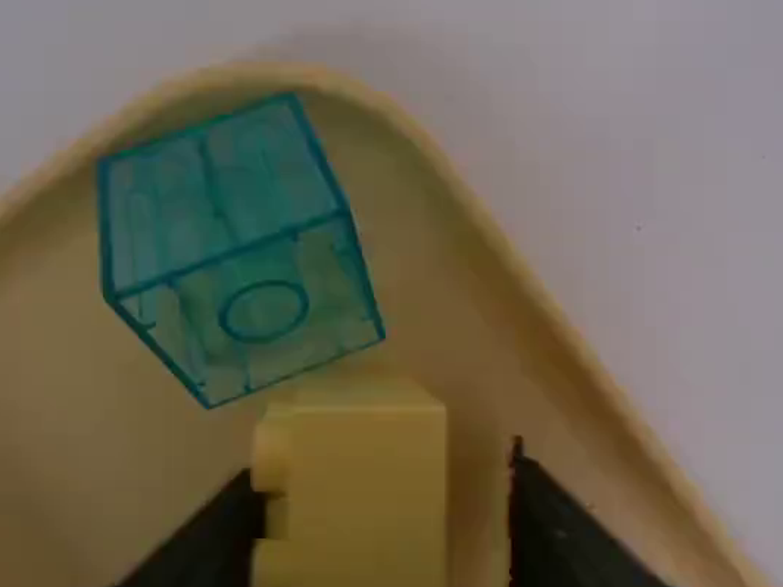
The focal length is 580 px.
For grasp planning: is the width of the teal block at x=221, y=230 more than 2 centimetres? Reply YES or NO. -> YES
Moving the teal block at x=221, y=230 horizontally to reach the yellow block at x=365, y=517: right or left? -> right
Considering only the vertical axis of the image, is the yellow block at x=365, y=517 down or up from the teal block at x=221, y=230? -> down
